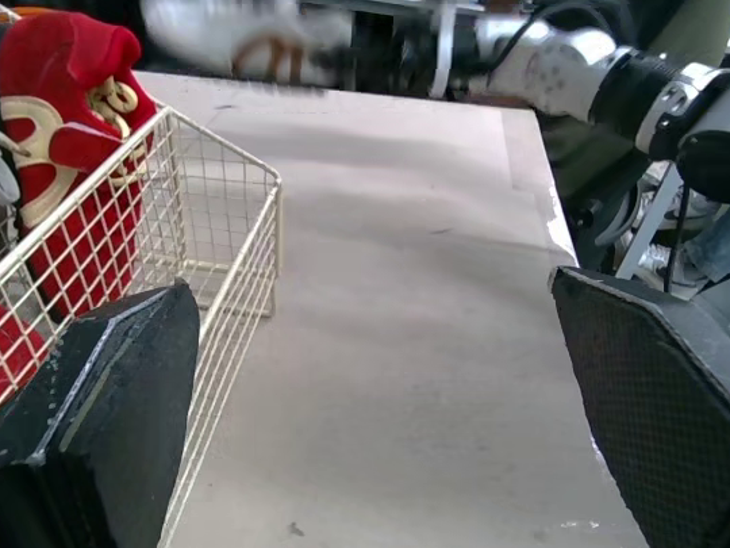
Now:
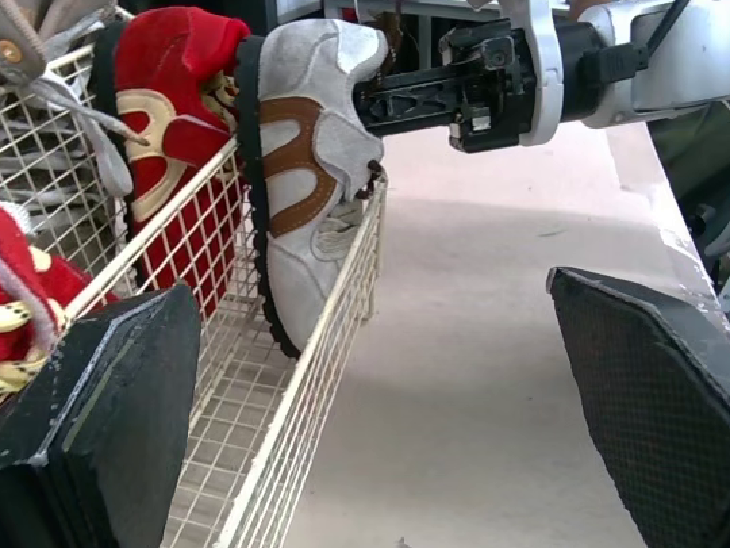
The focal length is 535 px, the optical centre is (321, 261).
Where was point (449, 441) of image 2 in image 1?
[340, 430]
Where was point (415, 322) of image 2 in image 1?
[315, 318]
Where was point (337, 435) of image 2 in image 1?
[235, 429]
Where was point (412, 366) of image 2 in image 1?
[310, 360]
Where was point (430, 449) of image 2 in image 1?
[322, 439]
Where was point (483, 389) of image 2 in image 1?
[374, 379]
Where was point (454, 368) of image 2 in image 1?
[349, 361]
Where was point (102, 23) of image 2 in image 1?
out of view
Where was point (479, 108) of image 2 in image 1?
moved
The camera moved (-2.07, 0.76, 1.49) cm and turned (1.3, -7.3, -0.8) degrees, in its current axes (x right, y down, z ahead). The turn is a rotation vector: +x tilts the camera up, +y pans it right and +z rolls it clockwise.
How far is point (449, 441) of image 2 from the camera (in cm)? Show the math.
Match in image 1: (340, 430)
Lens distortion: small
Corrected for the turn = (340, 430) rotated by (-1.3, 7.3, 0.8) degrees = (407, 446)
Disparity in x = 407 - 449 = -42 px
Pixels from centre = 407 - 321 = 86 px
Depth = (focal length * move right - pixels from centre * move ahead) / disparity = (535 * (-2.07) - 86 * 1.49) / (-42) = (-1107.45 - 128.14) / (-42) = -1235.59 / (-42) = 29.4 cm
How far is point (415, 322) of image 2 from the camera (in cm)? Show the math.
Match in image 1: (315, 318)
Lens distortion: small
Corrected for the turn = (315, 318) rotated by (-1.3, 7.3, 0.8) degrees = (383, 331)
Disparity in x = 383 - 415 = -32 px
Pixels from centre = 383 - 321 = 62 px
Depth = (focal length * move right - pixels from centre * move ahead) / disparity = (535 * (-2.07) - 62 * 1.49) / (-32) = (-1107.45 - 92.38) / (-32) = -1199.83 / (-32) = 37.5 cm
